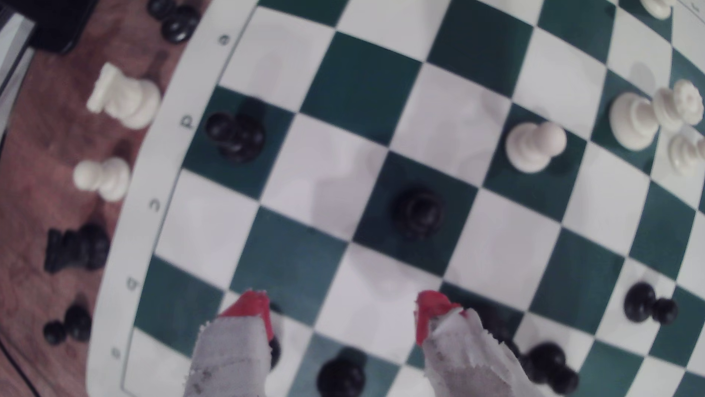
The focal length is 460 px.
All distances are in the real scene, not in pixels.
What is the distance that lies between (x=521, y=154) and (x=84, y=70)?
0.201m

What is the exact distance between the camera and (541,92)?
0.549ft

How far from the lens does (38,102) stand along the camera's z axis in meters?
0.177

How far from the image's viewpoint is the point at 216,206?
17.2 cm

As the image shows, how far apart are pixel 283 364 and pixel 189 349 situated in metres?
0.041

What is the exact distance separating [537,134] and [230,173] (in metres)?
0.114

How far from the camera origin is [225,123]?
143 mm

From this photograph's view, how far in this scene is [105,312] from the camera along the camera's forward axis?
173 millimetres

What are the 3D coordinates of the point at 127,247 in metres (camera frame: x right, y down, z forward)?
(-0.097, 0.020, 0.173)

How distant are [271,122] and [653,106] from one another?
0.487ft

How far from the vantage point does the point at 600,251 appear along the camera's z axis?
165 millimetres

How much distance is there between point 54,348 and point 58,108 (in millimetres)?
125

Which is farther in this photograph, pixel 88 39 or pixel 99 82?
pixel 88 39

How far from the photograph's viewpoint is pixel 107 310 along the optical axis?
0.173 m

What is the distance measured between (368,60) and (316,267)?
0.267 ft

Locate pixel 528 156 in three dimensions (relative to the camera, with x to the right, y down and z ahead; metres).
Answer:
(0.064, -0.016, 0.158)

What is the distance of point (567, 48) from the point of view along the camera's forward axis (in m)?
0.167

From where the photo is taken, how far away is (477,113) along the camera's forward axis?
16.8cm

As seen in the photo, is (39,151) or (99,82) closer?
(99,82)

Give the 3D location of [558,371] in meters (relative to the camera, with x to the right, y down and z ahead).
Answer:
(0.076, 0.064, 0.143)
